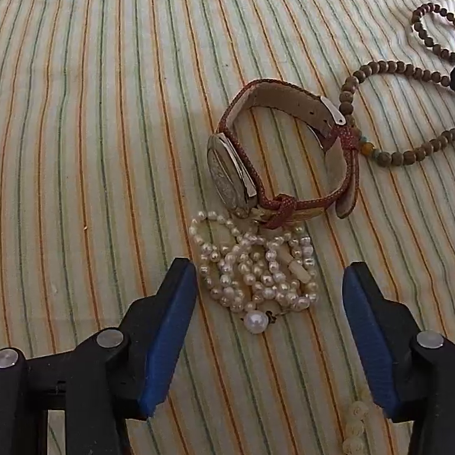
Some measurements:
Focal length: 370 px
Side to side, the width of the watch is about 5.8cm.
The depth of the watch is 12.5cm.
The distance between the lens and the striped cloth seen at <52, 181> is 12.9cm.
